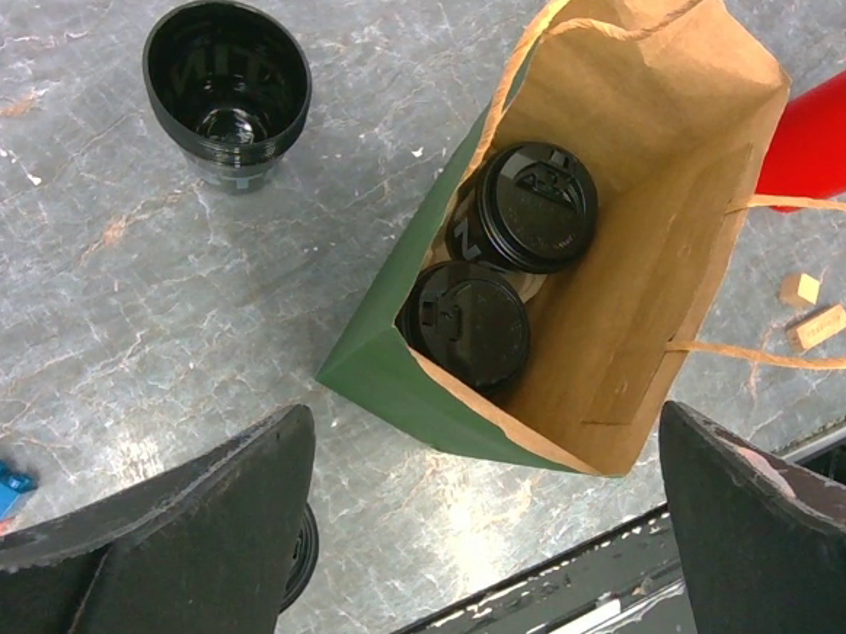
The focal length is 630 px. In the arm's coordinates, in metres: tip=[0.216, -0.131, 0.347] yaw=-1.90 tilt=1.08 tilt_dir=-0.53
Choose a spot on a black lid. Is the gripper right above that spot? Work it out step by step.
Black lid: pixel (539, 193)
Where the gripper would land: (326, 438)
Error right in the image ~ 0.119 m
Error up in the image ~ 0.158 m
Image right, in the arm's axes = (cos(yaw), sin(yaw)) = (cos(-1.90), sin(-1.90)) = (-0.323, -0.946)
Image up, in the arm's axes = (-sin(yaw), cos(yaw)) = (0.946, -0.323)
Move = error right * image right + error up * image up = 0.119 * (-0.323, -0.946) + 0.158 * (0.946, -0.323) = (0.111, -0.164) m
Target = tip + move = (0.216, -0.131) + (0.111, -0.164) = (0.327, -0.295) m
Distance to move = sqrt(0.111**2 + (-0.164)**2) = 0.198 m
Lined up (within 0.02 m)? 0.198 >= 0.02, so no
